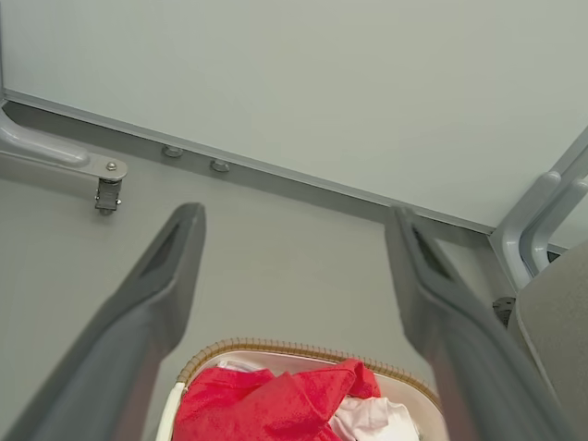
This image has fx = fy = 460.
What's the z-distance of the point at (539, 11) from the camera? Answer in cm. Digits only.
62.7

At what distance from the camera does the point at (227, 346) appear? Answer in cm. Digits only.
43.9

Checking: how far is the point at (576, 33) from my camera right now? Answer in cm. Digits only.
65.0

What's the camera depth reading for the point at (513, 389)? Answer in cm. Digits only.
6.4

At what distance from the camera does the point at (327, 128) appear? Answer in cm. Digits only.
75.0

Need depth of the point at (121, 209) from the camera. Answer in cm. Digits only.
71.1

